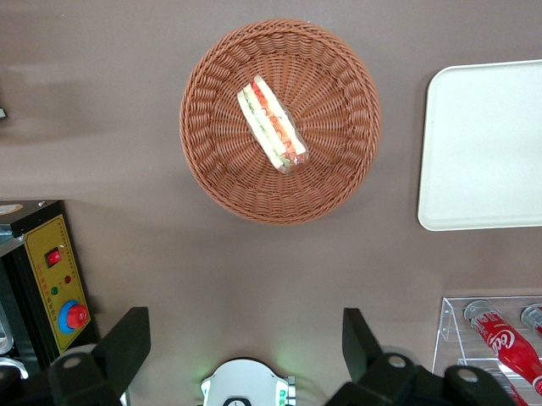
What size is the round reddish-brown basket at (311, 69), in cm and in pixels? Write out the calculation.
Real size ≈ 28.9 cm
Edges: (280, 19), (280, 223)
Size in the image = 223 - 19 = 204 px
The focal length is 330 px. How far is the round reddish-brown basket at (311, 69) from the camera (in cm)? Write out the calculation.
Distance = focal length * real size / size in the image = 330 * 28.9 / 204 = 46.8 cm
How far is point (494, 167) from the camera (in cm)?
53.6
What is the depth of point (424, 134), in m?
0.52
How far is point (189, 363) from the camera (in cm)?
70.7
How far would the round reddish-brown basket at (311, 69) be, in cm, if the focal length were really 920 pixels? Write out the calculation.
Distance = focal length * real size / size in the image = 920 * 28.9 / 204 = 130.3 cm
